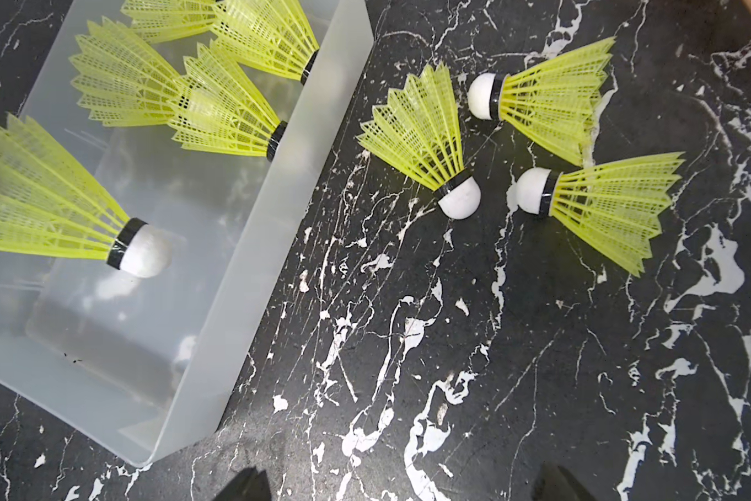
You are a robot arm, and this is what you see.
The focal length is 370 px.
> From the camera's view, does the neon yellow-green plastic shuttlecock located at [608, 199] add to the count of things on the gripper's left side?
no
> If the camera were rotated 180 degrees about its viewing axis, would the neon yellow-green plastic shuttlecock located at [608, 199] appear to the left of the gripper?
yes
